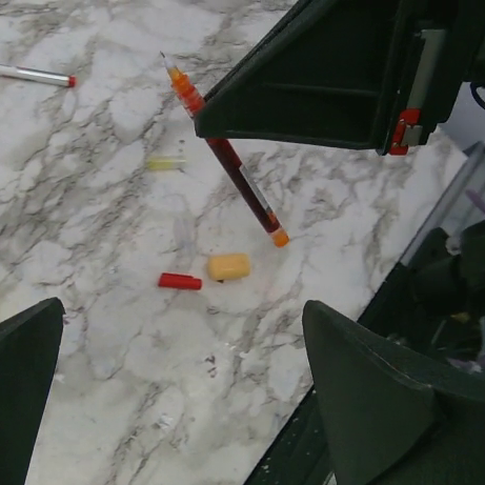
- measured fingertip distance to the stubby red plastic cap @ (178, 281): 23cm
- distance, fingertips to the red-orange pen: 10cm
